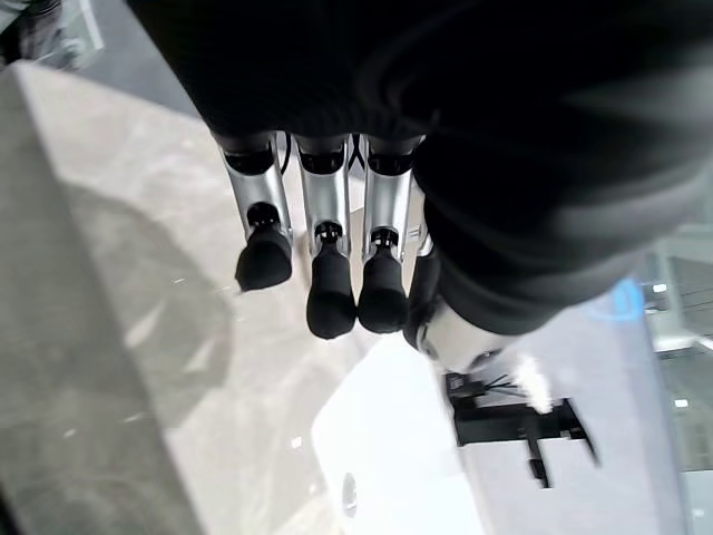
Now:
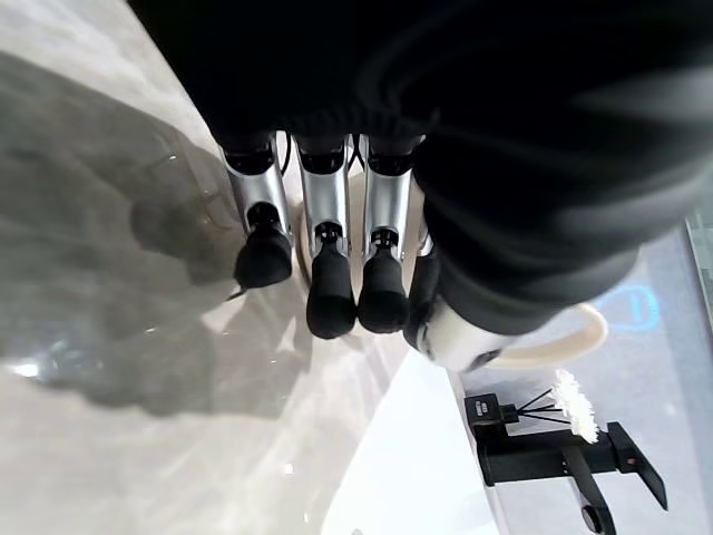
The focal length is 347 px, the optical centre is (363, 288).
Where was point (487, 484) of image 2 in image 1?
[460, 444]
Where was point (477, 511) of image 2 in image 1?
[449, 464]
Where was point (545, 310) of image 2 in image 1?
on the gripper
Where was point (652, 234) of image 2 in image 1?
on the gripper
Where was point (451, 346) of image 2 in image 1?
on the gripper
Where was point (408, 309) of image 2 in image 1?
on the gripper
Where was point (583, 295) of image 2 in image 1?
on the gripper
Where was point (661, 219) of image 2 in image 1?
on the gripper
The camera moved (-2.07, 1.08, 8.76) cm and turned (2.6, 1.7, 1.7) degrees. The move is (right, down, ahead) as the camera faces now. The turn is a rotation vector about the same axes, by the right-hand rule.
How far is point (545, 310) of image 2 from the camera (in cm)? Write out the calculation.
Match in image 1: it moves with the camera, so can't triangulate
Estimated depth ≈ 7.8 cm
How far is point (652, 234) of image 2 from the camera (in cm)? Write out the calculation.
Match in image 1: it moves with the camera, so can't triangulate
Estimated depth ≈ 5.7 cm
